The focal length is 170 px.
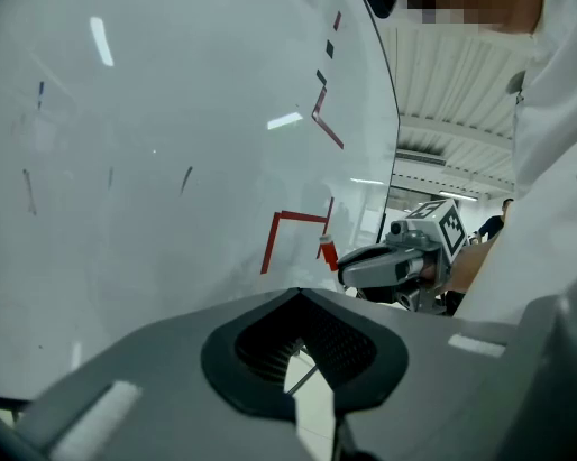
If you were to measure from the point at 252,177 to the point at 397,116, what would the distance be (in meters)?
1.006

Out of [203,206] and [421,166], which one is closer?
[203,206]

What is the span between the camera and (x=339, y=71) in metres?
0.213

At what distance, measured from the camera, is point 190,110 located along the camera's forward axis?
99 millimetres

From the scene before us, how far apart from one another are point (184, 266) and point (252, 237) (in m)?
0.075

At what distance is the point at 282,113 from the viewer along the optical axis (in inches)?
6.43

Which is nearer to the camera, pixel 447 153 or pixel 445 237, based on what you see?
pixel 445 237

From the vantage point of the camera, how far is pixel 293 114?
17.6cm

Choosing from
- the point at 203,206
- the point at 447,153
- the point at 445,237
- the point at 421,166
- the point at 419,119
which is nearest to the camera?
the point at 203,206

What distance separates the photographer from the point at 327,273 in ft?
1.272

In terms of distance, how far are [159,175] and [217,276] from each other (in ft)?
0.353

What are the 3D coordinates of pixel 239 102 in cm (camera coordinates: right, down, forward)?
(-4.6, -11.3, 12.4)

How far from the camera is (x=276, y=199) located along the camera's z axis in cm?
19.9

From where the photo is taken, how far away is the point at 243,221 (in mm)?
171

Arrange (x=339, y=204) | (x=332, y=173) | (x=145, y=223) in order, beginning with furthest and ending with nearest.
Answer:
(x=339, y=204) > (x=332, y=173) > (x=145, y=223)

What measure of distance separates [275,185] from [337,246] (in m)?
0.258

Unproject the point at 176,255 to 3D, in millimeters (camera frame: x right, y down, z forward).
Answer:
(-92, 22, 128)

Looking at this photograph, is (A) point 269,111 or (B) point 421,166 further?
(B) point 421,166

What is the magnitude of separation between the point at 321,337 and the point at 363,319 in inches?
1.11

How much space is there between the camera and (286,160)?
192mm

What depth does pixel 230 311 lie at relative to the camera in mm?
78

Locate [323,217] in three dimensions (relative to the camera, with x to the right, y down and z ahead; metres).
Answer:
(0.064, -0.024, 0.302)

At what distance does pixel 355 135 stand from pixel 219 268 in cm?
36.1
